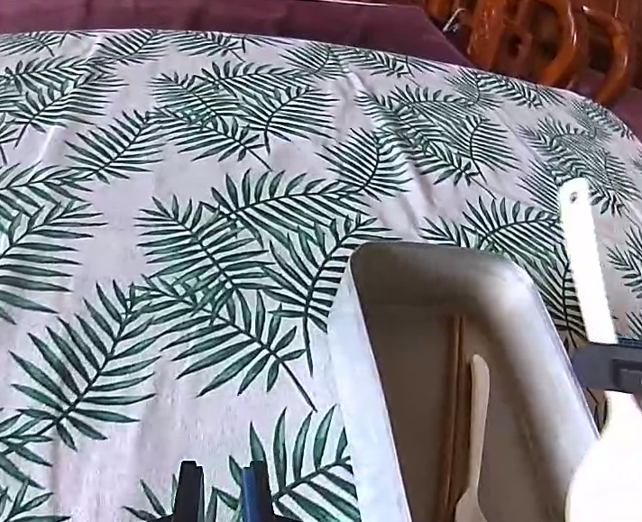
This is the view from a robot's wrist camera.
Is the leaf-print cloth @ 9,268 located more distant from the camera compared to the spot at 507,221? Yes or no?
no
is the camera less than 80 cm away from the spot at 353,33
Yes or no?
no
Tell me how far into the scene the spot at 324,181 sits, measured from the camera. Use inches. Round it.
It's roughly 17 in from the lens.
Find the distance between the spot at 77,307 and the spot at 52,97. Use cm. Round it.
My estimate is 26 cm.
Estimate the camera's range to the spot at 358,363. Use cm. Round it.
Roughly 26 cm.
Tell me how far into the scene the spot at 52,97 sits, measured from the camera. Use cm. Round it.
It's roughly 45 cm from the lens.
